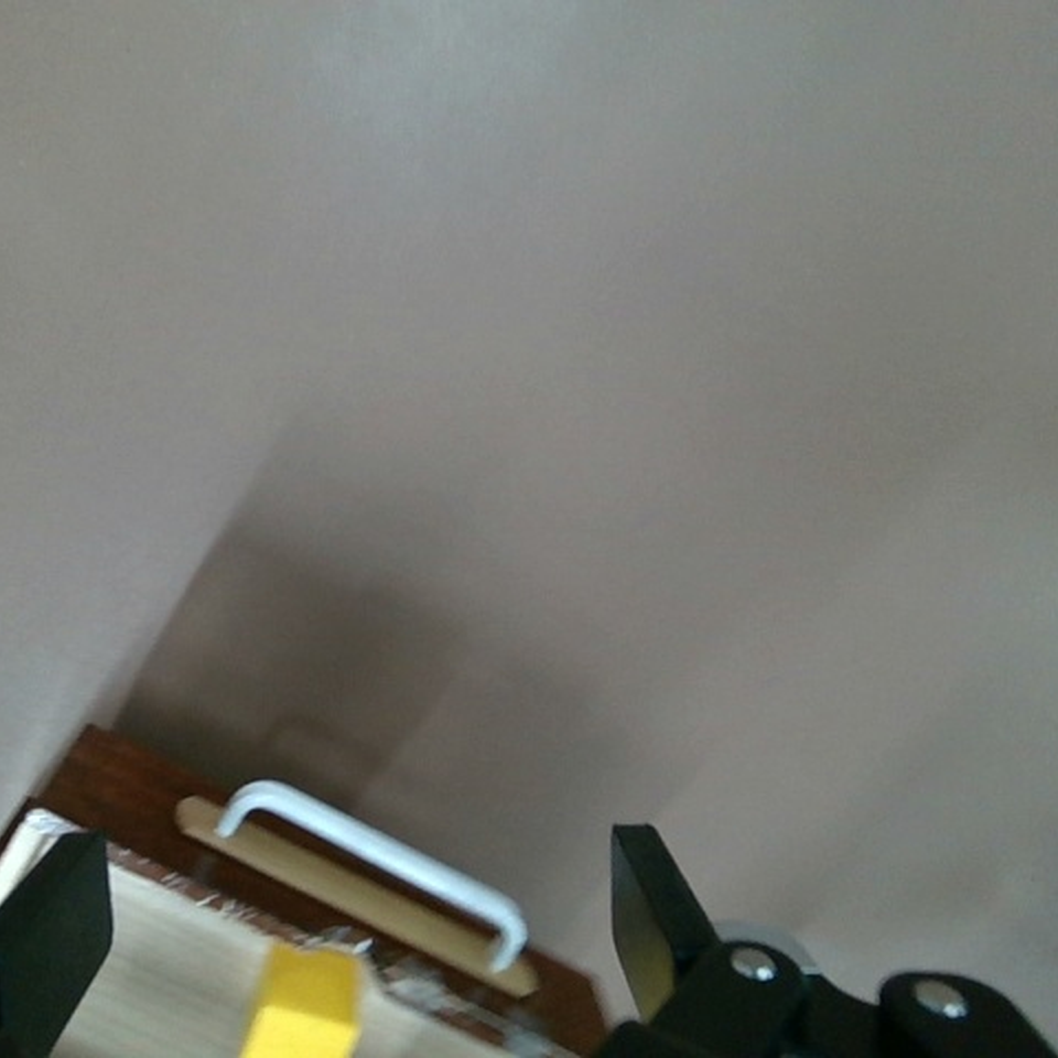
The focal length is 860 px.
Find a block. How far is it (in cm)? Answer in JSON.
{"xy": [307, 1003], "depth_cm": 42.0}
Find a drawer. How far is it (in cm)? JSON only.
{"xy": [139, 970], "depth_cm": 46.0}
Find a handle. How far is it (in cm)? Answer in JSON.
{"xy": [373, 856], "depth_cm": 41.2}
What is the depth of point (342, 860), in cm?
44.5
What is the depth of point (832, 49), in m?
0.45
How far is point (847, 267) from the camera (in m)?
0.48
